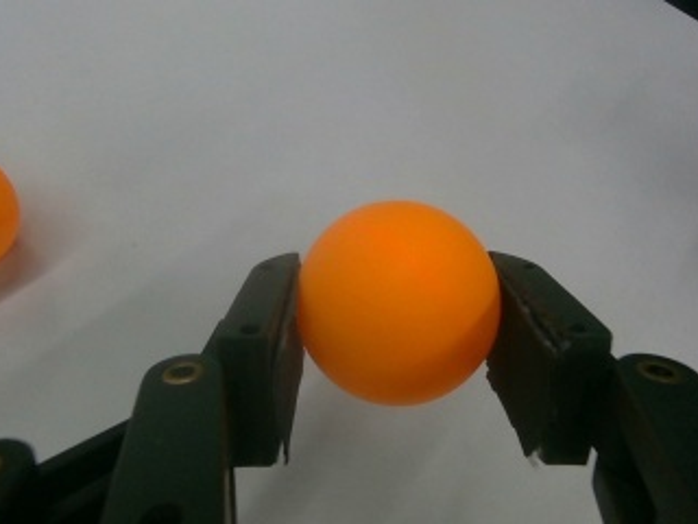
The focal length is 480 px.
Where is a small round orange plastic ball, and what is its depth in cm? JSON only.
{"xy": [400, 289], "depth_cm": 7.3}
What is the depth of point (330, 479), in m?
0.14
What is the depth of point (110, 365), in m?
0.14
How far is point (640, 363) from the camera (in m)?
0.07
